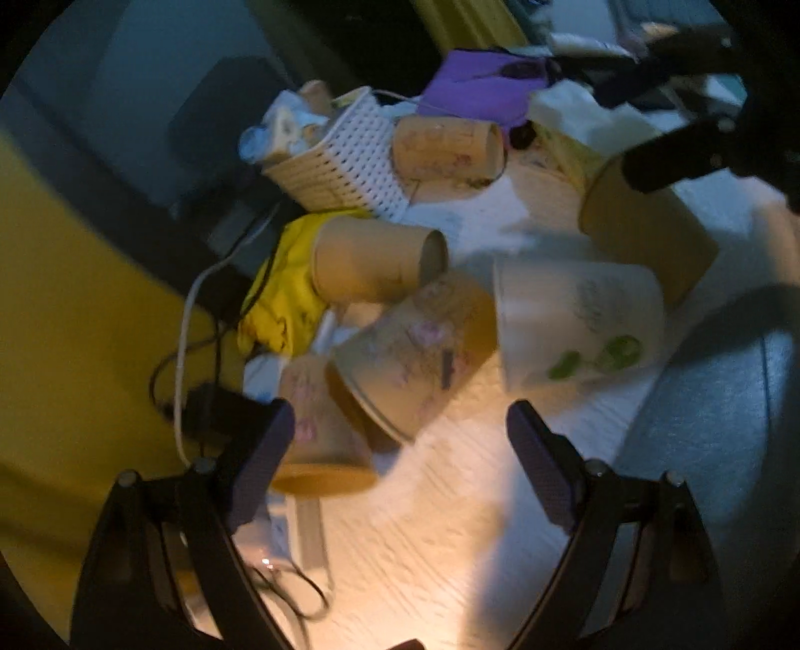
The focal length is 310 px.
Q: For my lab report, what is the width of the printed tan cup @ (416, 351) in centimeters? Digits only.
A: 6.0
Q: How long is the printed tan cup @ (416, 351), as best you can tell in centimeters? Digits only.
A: 9.2
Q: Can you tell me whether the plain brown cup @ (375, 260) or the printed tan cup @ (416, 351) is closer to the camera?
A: printed tan cup
